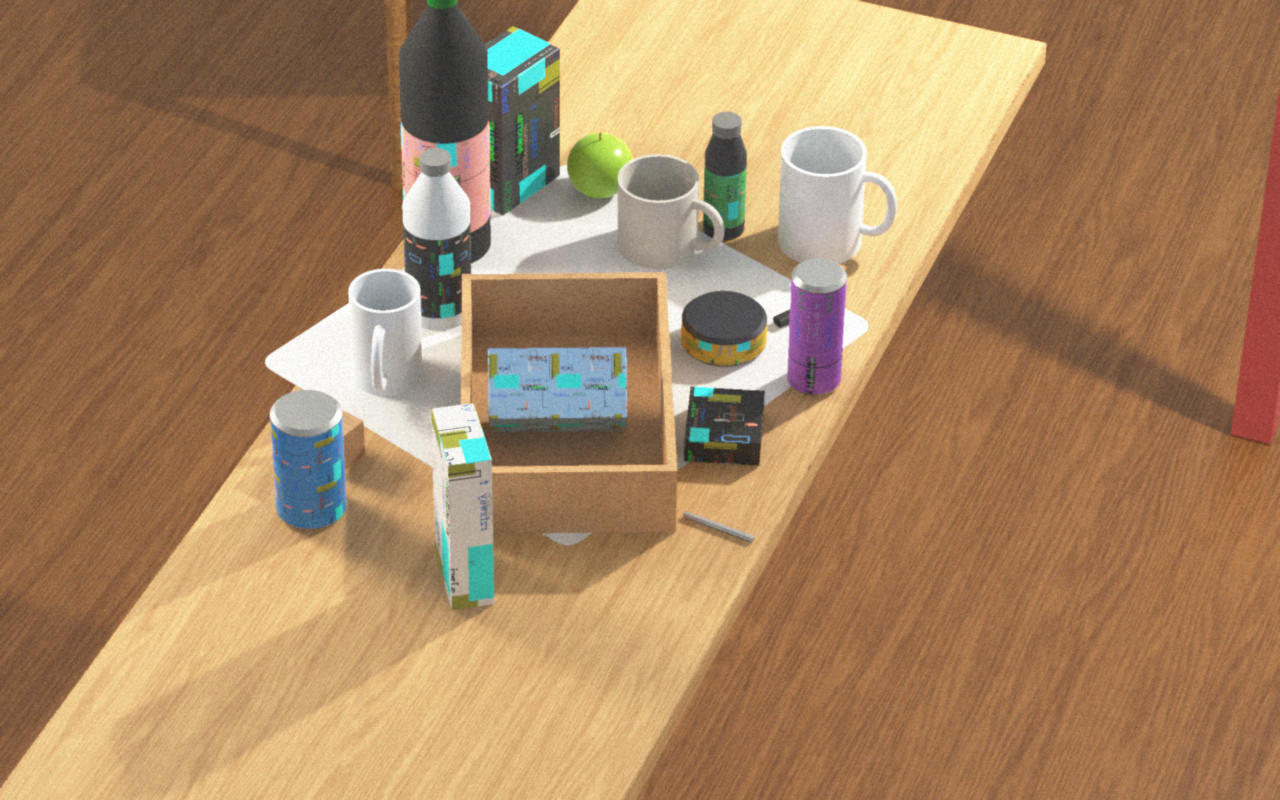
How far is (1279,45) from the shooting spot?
589.8 centimetres

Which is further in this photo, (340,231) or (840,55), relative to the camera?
(340,231)

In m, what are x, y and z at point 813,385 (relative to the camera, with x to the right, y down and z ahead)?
(0.169, -0.014, 3.794)

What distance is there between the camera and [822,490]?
5.092 metres

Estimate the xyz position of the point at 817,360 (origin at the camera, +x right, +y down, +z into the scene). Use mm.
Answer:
(172, -38, 3774)

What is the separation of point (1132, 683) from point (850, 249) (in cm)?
106.0

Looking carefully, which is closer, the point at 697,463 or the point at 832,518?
the point at 697,463

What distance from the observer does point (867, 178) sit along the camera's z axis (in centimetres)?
392.6

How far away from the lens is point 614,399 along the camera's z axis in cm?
369.3

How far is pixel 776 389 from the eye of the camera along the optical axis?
150.18 inches

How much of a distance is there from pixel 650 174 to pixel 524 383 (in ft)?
1.245

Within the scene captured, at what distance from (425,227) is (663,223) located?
0.264m

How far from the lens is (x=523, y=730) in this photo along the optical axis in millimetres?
3445

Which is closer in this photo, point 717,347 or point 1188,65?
point 717,347

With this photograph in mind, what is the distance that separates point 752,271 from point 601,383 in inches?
12.82

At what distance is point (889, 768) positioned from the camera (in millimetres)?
4699

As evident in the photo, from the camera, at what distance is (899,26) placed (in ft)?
14.127
